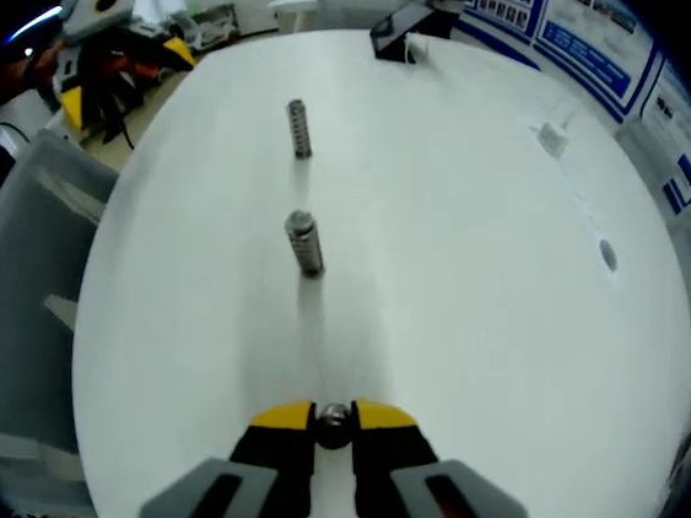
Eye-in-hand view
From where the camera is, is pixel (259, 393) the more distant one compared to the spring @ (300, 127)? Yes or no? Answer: No
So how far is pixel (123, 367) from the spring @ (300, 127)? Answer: distance from pixel (123, 367) to the spring @ (300, 127) is roughly 24.0 centimeters
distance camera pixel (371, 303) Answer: In camera coordinates, pixel (371, 303) has a depth of 16.0 centimeters.
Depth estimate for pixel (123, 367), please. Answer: The z-distance from the camera to pixel (123, 367) is 13.2 centimeters.
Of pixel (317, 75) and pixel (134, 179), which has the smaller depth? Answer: Depth-wise, of pixel (317, 75) and pixel (134, 179), the nearer is pixel (134, 179).
